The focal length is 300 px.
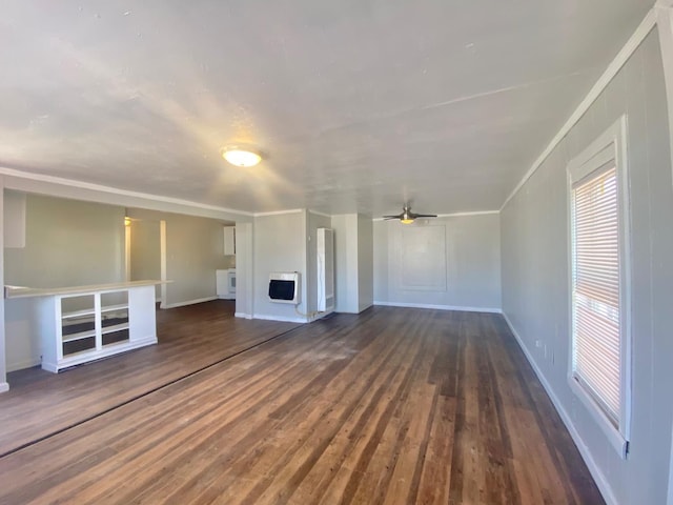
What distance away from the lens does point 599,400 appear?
175 centimetres

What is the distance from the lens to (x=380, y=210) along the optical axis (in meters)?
6.47

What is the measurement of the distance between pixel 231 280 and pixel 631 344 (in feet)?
30.0

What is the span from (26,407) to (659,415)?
14.4 feet

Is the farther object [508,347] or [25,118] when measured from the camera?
[508,347]

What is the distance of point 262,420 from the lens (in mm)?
2510

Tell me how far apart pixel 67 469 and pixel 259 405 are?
1.31 meters

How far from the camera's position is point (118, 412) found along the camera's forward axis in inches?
103

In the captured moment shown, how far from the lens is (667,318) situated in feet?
3.72

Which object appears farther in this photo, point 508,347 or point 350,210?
point 350,210

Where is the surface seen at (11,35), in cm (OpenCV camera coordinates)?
(-129, -86, 120)

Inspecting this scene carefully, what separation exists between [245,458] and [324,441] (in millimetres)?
554

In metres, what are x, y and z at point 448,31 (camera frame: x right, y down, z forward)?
(0.45, -0.88, 1.21)

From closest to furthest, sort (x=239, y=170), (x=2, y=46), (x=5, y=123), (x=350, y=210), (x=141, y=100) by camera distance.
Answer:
(x=2, y=46)
(x=141, y=100)
(x=5, y=123)
(x=239, y=170)
(x=350, y=210)

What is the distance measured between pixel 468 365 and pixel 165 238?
7674 mm

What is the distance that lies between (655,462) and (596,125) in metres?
1.65

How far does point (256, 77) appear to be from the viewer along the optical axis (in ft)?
4.94

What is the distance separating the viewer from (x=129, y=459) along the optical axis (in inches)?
79.6

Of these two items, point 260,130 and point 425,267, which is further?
point 425,267

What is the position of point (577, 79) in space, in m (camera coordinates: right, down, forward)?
(1.26, -0.90, 1.58)

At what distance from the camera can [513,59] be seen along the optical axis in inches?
54.7

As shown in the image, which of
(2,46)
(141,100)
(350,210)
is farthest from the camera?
(350,210)

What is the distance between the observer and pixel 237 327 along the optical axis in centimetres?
569
